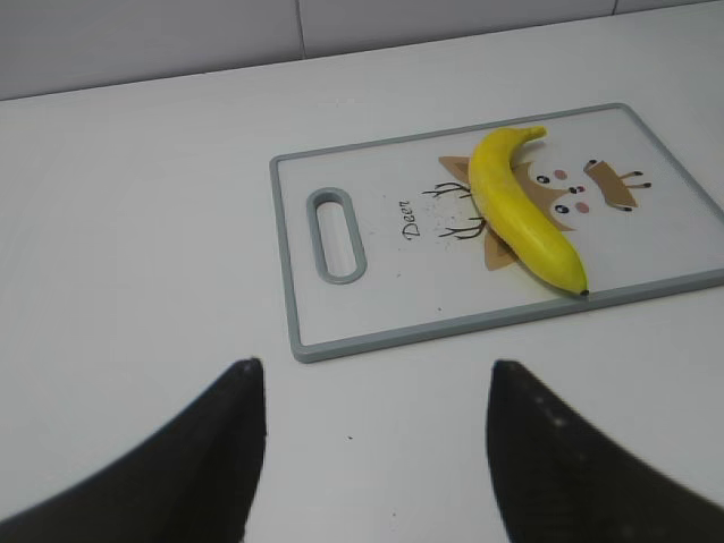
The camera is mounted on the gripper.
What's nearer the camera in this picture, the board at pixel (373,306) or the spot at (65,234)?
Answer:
the board at pixel (373,306)
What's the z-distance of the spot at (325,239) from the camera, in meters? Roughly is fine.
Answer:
0.47 meters
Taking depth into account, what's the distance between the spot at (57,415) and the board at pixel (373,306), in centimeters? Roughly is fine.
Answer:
23 centimeters
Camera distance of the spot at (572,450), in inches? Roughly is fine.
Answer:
3 inches
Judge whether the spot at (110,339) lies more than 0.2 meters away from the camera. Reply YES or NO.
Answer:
YES
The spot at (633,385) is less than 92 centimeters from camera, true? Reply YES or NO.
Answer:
YES
